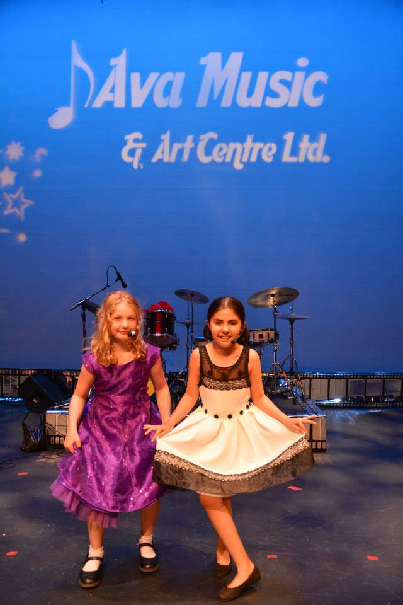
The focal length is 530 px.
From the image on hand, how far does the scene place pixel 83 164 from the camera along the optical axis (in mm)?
6926

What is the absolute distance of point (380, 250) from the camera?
272 inches

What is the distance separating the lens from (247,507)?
11.0 feet

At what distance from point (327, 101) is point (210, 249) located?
7.81 feet

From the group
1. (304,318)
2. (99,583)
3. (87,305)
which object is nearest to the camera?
(99,583)

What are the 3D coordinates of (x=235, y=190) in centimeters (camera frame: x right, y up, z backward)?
(44, 144, -687)

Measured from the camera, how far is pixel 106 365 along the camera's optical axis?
8.00ft

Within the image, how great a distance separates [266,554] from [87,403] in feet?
3.82

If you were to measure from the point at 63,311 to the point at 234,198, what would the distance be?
270cm

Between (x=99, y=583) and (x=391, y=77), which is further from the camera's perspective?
(x=391, y=77)

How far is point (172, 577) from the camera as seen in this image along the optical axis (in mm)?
2402

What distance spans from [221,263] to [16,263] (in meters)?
2.72

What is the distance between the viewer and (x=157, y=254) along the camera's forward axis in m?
6.97

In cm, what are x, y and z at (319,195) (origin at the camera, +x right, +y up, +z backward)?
(152, 138, -684)

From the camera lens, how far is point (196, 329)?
274 inches

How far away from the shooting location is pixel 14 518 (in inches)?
122

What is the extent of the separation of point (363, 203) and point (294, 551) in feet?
16.9

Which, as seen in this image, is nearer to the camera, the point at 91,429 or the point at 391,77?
the point at 91,429

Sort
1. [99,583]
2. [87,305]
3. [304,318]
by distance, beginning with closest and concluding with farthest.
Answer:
[99,583] → [87,305] → [304,318]

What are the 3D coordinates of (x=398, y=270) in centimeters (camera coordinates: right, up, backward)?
(256, 41, -693)

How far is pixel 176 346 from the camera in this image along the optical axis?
6.46 metres

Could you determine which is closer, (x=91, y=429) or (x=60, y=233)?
(x=91, y=429)

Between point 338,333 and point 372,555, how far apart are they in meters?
4.49
